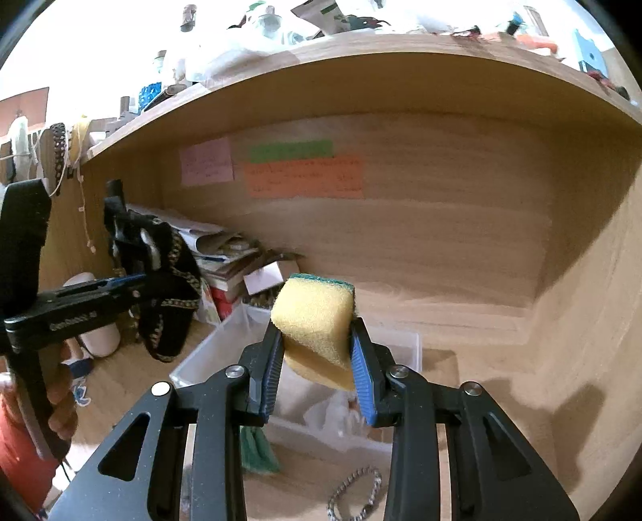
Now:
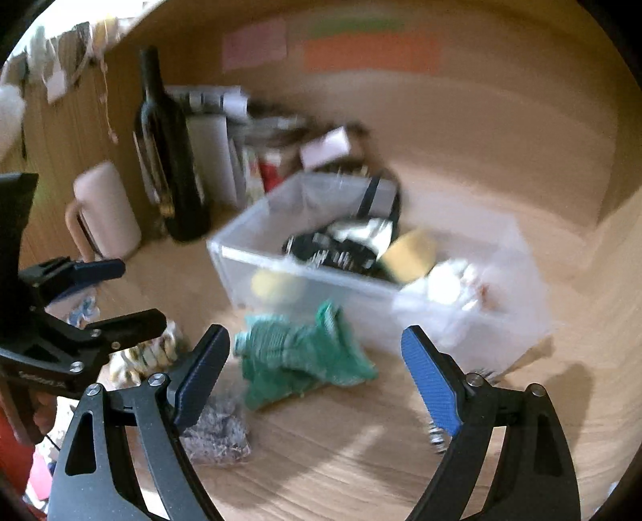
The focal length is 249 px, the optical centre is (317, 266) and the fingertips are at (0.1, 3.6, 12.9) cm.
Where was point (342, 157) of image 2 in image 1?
[279, 284]
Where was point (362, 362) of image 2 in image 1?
[272, 461]
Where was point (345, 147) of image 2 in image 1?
[279, 278]
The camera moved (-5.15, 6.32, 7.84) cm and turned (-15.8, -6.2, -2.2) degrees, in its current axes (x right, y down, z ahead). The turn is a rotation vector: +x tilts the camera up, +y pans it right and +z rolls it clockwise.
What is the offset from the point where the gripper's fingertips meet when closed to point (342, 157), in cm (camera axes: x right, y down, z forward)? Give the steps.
Match in image 1: (279, 284)
Lens distortion: too large to triangulate
Depth by eye ~ 30.2 cm
Right of the camera ~ 3.2 cm
Down from the camera ~ -14.2 cm
Offset = (right, down, depth) - fingertips = (3.2, -14.2, 30.2) - (0.1, 3.6, 12.9) = (3.1, -17.8, 17.3) cm
If I closed now, would that point be between the fingertips? no
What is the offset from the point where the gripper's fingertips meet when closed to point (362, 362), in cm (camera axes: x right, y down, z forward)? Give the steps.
Match in image 1: (272, 461)
Lens distortion: too large to triangulate
Depth by eye ~ 13.4 cm
Right of the camera ~ 2.5 cm
Down from the camera ~ 5.5 cm
Offset = (right, down, depth) - fingertips = (2.5, 5.5, 13.4) - (0.1, 3.6, 12.9) = (2.4, 1.9, 0.5) cm
If I closed now, would that point be between the fingertips? no
